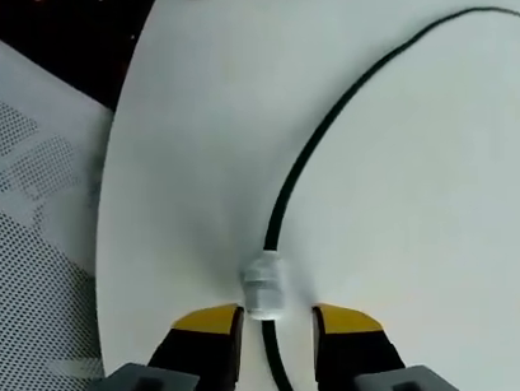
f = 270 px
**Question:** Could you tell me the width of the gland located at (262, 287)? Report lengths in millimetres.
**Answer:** 18 mm

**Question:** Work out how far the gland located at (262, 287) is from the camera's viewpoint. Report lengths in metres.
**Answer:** 0.110 m

